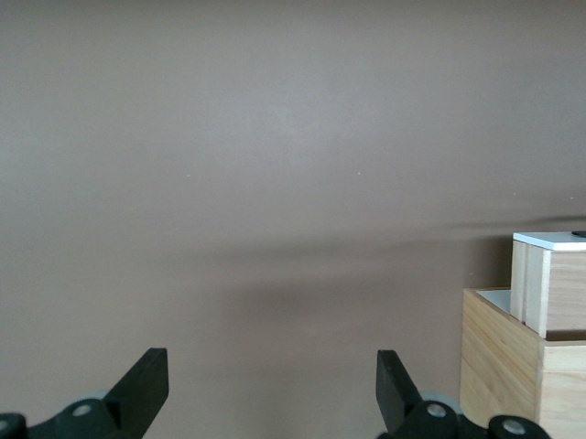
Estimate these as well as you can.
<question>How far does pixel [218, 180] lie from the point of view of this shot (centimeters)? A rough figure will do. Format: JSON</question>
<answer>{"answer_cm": 58}</answer>
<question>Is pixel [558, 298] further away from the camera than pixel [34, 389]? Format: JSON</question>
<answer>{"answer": false}</answer>
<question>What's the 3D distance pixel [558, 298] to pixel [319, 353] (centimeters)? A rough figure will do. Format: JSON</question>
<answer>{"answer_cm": 37}</answer>
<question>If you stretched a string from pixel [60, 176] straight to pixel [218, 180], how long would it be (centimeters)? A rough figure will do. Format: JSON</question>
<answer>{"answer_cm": 26}</answer>
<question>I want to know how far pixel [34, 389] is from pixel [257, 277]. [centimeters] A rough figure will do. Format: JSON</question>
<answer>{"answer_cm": 46}</answer>
